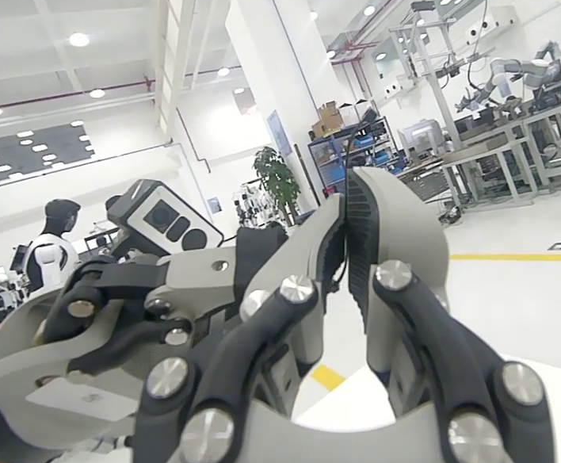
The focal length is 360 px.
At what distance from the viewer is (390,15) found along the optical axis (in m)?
8.617

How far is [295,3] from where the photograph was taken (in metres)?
5.750

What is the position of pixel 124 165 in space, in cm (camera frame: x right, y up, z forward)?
(-349.2, 159.8, 880.1)

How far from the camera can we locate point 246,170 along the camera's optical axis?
29.064ft

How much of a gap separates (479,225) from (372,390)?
328.2cm

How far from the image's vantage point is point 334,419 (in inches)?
19.72

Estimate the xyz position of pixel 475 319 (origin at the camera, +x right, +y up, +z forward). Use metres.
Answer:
(1.070, -0.481, 1.823)

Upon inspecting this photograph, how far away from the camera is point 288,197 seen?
253.15 inches

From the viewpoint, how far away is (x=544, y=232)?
94.00 inches

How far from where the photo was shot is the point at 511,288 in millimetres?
1927

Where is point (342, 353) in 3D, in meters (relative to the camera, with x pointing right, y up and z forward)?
(0.397, -0.727, 2.190)

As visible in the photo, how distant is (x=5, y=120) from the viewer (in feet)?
27.941

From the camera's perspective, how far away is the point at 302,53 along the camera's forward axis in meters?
5.805

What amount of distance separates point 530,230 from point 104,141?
29.891 ft

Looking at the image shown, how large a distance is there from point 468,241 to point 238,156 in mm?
6714
